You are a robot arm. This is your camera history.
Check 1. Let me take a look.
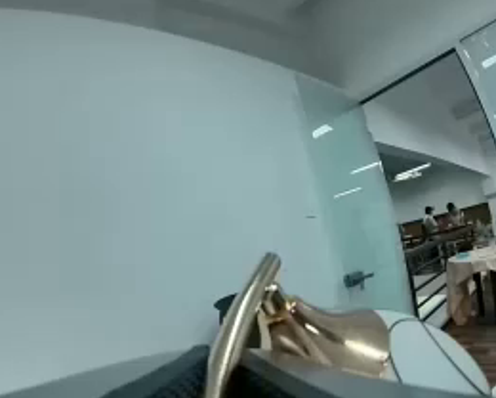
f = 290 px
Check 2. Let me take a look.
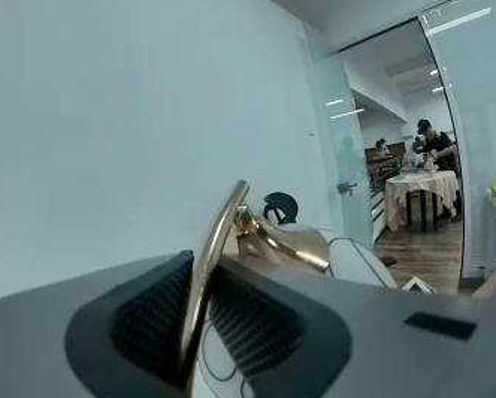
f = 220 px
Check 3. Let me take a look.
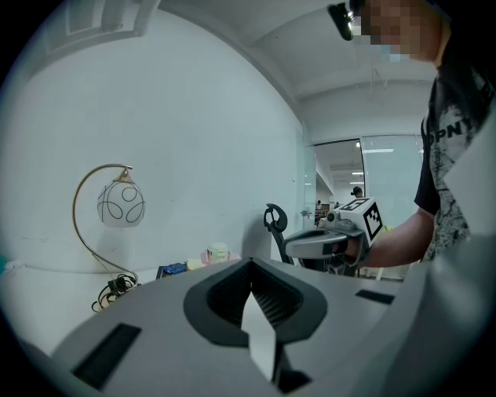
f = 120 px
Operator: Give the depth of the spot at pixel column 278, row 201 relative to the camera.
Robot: 3.7ft
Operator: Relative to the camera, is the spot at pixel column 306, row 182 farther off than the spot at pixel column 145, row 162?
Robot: yes
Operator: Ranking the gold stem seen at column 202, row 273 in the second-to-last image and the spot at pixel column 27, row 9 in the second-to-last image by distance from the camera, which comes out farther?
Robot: the spot at pixel column 27, row 9 in the second-to-last image
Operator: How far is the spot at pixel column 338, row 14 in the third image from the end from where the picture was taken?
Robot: 7.6ft
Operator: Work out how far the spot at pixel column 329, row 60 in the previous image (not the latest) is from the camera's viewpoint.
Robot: 6.1ft
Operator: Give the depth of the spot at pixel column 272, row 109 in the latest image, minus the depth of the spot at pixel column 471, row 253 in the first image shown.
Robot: -5.5ft
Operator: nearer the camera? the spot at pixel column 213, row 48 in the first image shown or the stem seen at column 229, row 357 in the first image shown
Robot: the stem seen at column 229, row 357 in the first image shown
